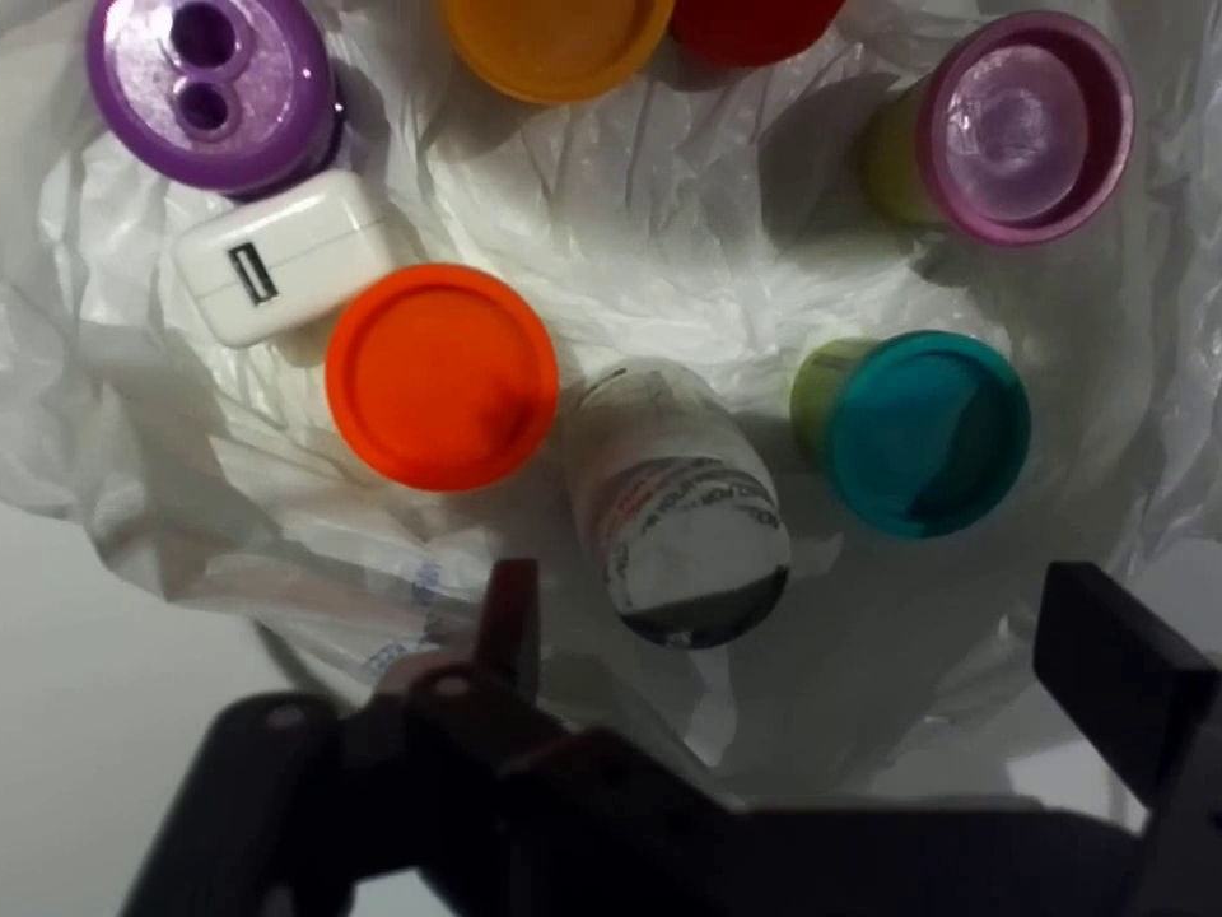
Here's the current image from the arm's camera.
Input: For my lab report, what is the width of the white USB plug in centimeters?
Output: A grasp on the white USB plug requires a jaw opening of about 2.7 cm.
Input: What depth does the camera see the white USB plug at in centimeters?
Output: The white USB plug has a depth from the camera of 20.4 cm.
Input: What's your best estimate of how long the white USB plug is in centimeters?
Output: The longest side of the white USB plug is approximately 4.3 cm.
